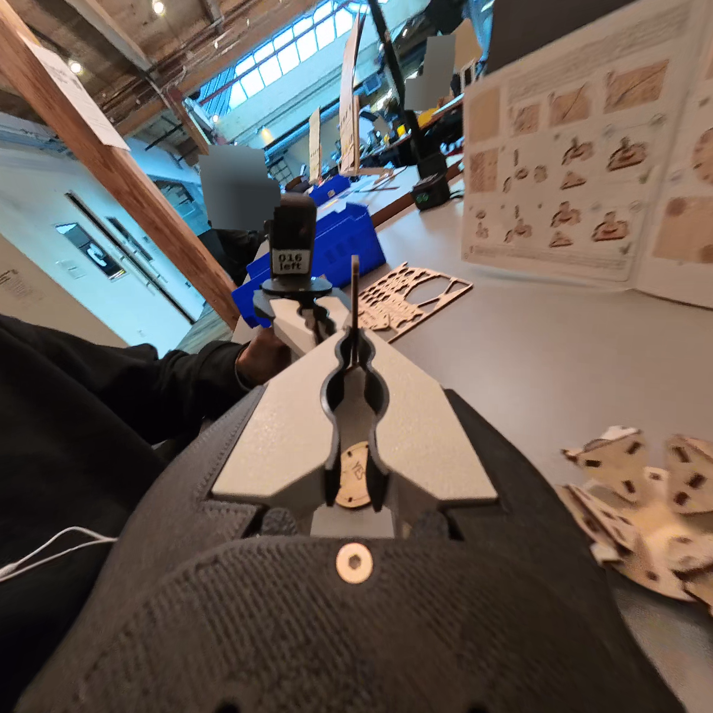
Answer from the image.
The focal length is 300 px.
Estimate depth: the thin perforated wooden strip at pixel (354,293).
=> 14.0 cm.
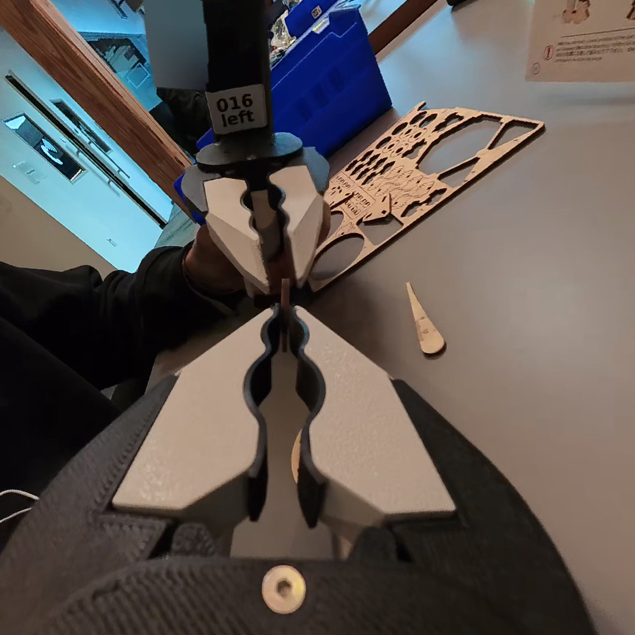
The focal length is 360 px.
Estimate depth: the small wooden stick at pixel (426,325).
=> 20.1 cm.
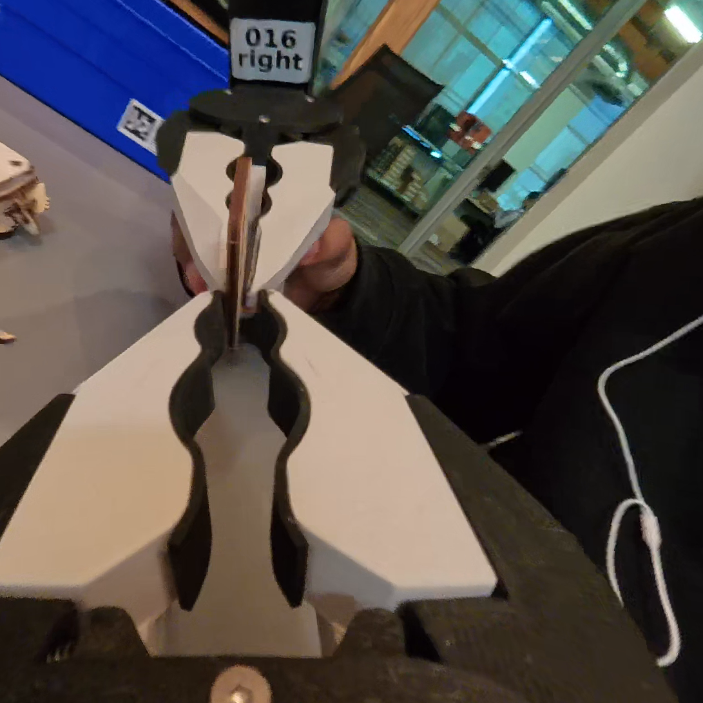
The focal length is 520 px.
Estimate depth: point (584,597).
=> 7.1 cm.
